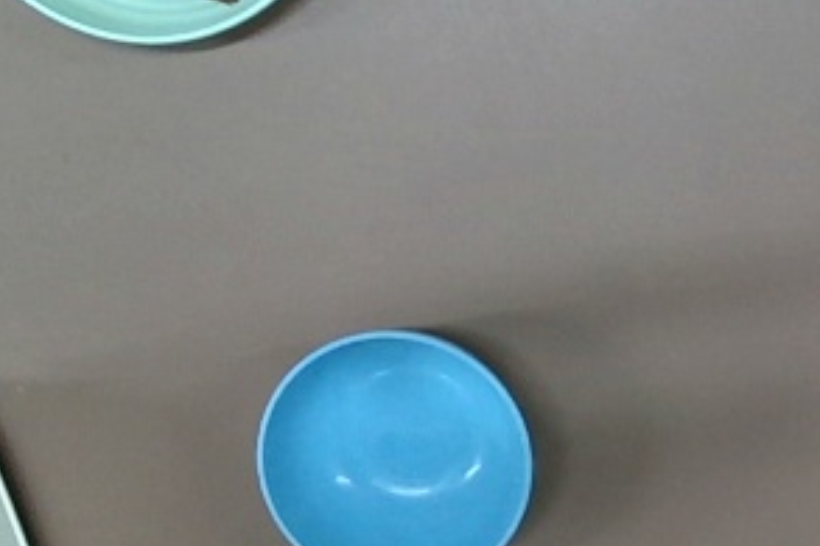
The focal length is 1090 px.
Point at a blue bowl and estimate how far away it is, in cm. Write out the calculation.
Location: (393, 441)
Edge pixels: (258, 462), (530, 462)
Apparent span = 530 - 258 = 272 px
Real span ~ 13.5 cm
Distance = focal length * real span / apparent span = 1090 * 13.5 / 272 = 54.1 cm
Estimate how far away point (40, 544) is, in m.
0.610
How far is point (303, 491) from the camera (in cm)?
55.7
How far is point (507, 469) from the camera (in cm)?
56.0
